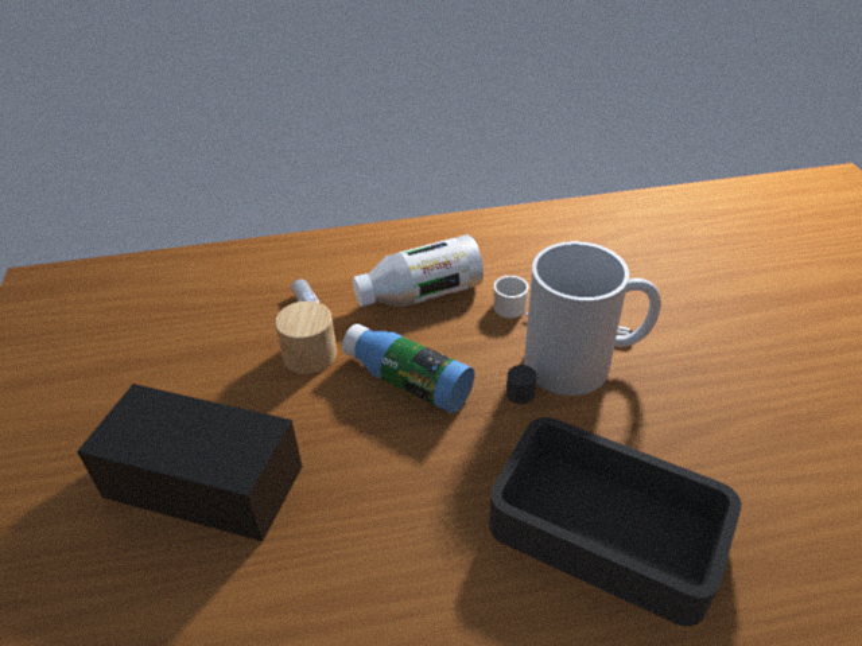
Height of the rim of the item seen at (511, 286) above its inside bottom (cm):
2
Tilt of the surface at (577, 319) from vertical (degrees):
0
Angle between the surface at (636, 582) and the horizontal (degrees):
90
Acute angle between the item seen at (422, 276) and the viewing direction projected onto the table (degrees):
68
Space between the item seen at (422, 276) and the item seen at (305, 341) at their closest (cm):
4
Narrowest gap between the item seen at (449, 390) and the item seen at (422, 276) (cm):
4
